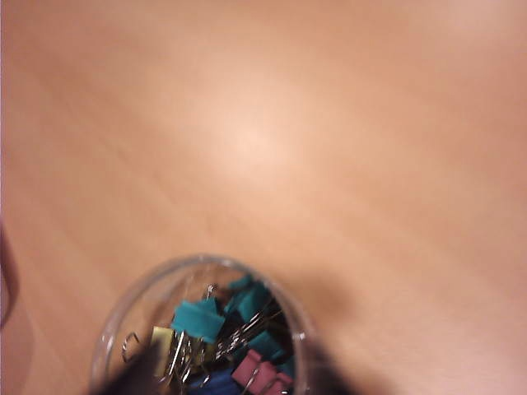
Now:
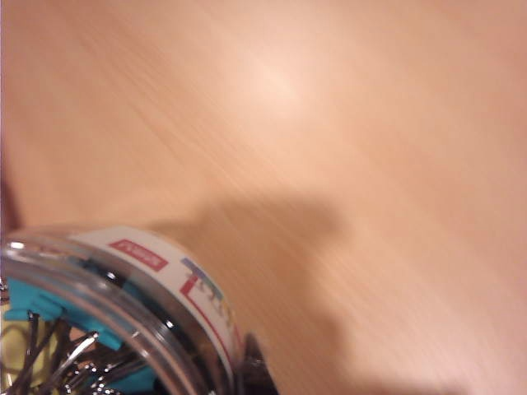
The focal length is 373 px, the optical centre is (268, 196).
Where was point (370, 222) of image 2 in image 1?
[275, 187]
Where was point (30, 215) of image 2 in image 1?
[10, 228]
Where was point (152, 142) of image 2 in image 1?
[109, 157]
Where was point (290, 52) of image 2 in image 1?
[211, 79]
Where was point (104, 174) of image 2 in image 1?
[71, 187]
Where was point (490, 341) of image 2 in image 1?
[366, 255]
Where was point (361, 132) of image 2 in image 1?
[265, 126]
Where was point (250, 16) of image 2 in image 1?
[181, 59]
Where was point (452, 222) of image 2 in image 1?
[332, 177]
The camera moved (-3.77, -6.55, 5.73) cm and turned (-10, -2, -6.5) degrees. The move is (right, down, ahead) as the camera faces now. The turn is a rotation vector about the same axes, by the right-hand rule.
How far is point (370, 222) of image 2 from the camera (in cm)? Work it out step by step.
In image 1: (275, 187)
Lens distortion: small
Corrected for the turn = (275, 187) rotated by (10, 2, 6.5) degrees = (293, 123)
Disparity in y = 123 - 222 = -99 px
Pixels from centre = 123 - 196 = -73 px
Depth = (focal length · move down - pixels from centre · move ahead) / disparity = (373 · (-6.55) - (-73) · 5.73) / (-99) = (-2443.15 - (-418.29)) / (-99) = -2024.86 / (-99) = 20.5 cm
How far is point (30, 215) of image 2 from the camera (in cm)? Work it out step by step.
In image 1: (10, 228)
Lens distortion: small
Corrected for the turn = (10, 228) rotated by (10, 2, 6.5) degrees = (29, 135)
Disparity in y = 135 - 215 = -80 px
Pixels from centre = 135 - 196 = -61 px
Depth = (focal length · move down - pixels from centre · move ahead) / disparity = (373 · (-6.55) - (-61) · 5.73) / (-80) = (-2443.15 - (-349.53)) / (-80) = -2093.62 / (-80) = 26.2 cm
